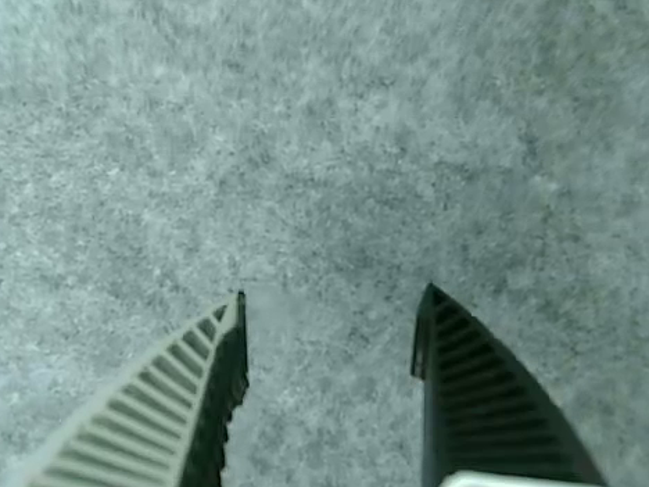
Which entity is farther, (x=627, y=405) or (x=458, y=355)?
(x=627, y=405)

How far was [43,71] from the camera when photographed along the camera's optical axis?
6.51 inches

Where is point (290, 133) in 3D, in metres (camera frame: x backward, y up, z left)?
(-0.174, 0.031, 0.009)

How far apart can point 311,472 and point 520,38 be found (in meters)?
0.14

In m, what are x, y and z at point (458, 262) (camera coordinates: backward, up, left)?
(-0.183, -0.006, -0.039)

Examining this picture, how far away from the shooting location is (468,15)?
177mm

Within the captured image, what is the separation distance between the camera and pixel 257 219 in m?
0.17

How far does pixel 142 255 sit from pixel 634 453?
160 mm

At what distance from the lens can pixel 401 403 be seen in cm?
18.7

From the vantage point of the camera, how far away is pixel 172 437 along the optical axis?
9.0 cm

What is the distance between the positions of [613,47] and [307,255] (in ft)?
0.35

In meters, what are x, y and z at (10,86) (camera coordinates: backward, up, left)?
(-0.165, 0.042, 0.083)

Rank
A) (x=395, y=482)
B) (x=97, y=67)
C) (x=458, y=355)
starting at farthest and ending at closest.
(x=395, y=482), (x=97, y=67), (x=458, y=355)

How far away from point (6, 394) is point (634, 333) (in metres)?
0.18

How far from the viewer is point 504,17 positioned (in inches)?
7.02

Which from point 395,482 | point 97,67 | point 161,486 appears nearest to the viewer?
point 161,486

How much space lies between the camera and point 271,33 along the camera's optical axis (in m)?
0.17

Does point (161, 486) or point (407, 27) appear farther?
point (407, 27)

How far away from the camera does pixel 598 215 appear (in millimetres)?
188

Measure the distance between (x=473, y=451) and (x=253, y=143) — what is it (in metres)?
0.11

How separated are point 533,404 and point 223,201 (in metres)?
0.10

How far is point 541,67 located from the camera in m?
0.18
